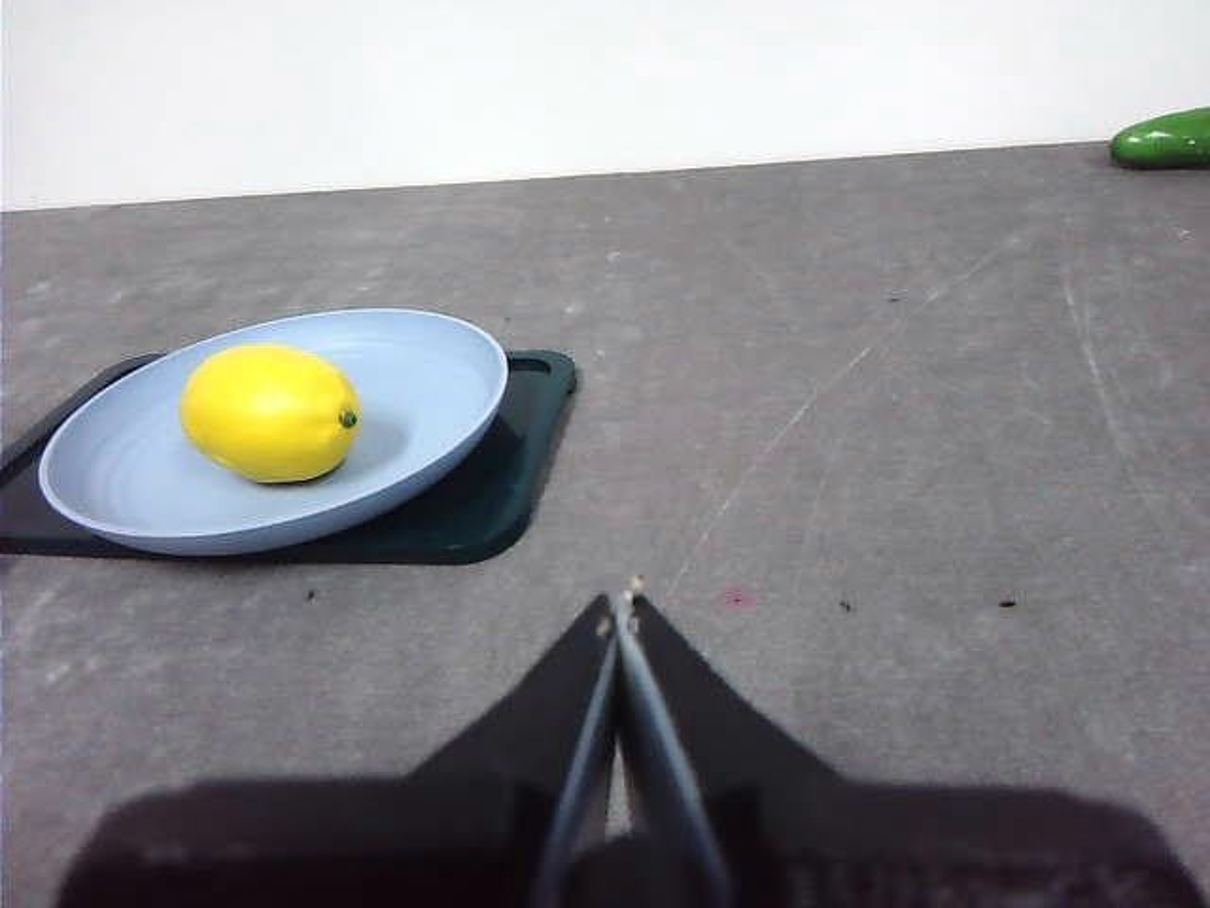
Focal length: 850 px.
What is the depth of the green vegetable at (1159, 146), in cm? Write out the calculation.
True size ≈ 3.4 cm
Opposite edges: (1159, 118), (1159, 167)
Size in the image = 167 − 118 = 49 px
Depth = focal length × true size ÷ size in the image = 850 × 3.4 ÷ 49 = 59.0 cm
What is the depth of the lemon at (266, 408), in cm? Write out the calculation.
True size ≈ 7.1 cm
Opposite edges: (193, 372), (349, 450)
Size in the image = √((349 − 193)² + (450 − 372)²) = 174 px
Depth = focal length × true size ÷ size in the image = 850 × 7.1 ÷ 174 = 34.7 cm
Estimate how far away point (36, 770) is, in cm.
26.5
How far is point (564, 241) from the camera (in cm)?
62.2
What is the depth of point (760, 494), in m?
0.35
